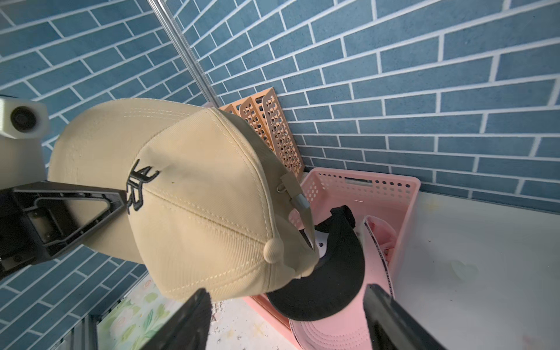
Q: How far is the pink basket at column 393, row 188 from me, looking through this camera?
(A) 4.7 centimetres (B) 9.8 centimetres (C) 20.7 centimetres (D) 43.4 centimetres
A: D
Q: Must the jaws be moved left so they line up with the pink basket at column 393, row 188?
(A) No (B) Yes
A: A
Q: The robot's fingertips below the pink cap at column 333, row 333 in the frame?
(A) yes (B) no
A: B
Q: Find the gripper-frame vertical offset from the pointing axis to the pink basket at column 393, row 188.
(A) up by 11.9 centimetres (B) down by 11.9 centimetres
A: B
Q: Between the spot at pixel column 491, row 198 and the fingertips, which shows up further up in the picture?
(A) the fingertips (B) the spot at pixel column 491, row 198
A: B
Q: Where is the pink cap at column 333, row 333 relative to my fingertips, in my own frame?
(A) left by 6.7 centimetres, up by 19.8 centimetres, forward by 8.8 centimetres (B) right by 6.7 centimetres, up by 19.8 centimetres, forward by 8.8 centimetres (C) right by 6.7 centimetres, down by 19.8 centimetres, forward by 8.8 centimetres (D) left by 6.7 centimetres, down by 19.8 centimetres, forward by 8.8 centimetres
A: C
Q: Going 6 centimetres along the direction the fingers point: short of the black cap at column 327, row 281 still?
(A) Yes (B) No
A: A
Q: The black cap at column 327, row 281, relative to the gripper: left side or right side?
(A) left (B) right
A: B
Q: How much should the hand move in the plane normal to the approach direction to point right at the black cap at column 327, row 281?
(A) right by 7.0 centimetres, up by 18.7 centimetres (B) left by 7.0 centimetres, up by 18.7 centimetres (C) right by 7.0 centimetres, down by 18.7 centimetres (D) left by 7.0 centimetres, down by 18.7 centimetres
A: C
